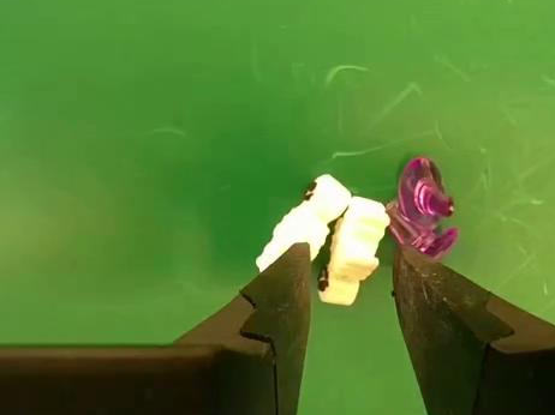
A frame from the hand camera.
Q1. I want to know how far the white trinket at pixel (348,252) is from the camera. In metres, please.
A1. 0.116

Q2. Tell me the sideways distance I'd have to cover to line up with the white trinket at pixel (348,252). In metres, please. Use signs: + is right.
A2. -0.003

